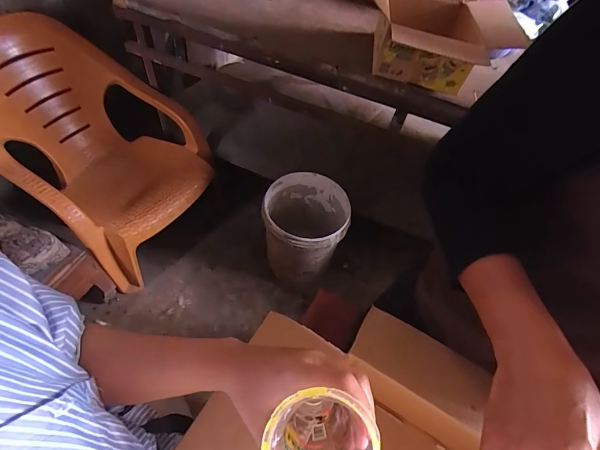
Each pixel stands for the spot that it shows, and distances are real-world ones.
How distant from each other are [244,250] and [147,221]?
15.98 inches

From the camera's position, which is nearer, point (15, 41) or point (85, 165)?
point (15, 41)

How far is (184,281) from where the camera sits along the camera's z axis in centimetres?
136.3

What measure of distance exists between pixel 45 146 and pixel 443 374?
1.358 metres

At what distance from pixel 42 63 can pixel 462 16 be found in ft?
4.495

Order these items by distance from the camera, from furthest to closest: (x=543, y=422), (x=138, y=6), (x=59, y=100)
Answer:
(x=59, y=100), (x=138, y=6), (x=543, y=422)

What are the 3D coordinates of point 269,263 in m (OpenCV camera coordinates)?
(-0.113, 0.145, 1.299)

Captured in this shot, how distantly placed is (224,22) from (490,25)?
86.2cm

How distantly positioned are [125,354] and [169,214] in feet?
2.967

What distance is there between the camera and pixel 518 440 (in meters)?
0.242

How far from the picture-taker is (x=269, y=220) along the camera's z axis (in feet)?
3.761

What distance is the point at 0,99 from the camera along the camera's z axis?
1084mm

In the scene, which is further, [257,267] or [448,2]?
[257,267]

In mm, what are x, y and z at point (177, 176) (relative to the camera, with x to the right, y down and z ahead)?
(-446, -178, 1260)

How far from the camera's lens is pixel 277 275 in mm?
1345

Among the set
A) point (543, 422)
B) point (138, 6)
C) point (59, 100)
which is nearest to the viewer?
point (543, 422)

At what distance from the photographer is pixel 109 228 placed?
1.077 metres

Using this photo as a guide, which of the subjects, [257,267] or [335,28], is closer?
[335,28]

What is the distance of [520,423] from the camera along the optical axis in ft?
0.806

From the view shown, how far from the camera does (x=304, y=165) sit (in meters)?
1.516

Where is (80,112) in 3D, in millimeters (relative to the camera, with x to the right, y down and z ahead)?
(-803, -412, 1264)

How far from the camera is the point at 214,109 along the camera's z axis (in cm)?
149.2

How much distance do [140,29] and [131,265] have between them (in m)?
0.780
